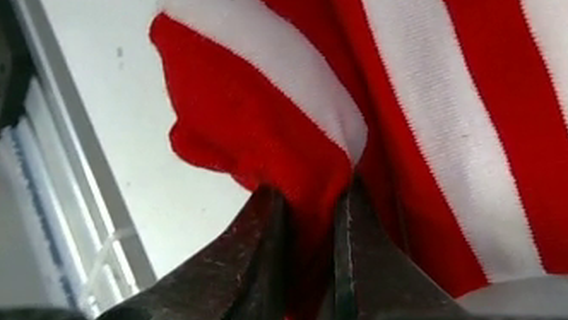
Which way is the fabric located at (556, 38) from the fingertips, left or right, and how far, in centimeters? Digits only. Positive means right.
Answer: 4.0
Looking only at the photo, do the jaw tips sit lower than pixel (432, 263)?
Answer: no
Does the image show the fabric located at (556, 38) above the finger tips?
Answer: yes
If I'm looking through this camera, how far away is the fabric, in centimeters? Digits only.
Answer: 10.8
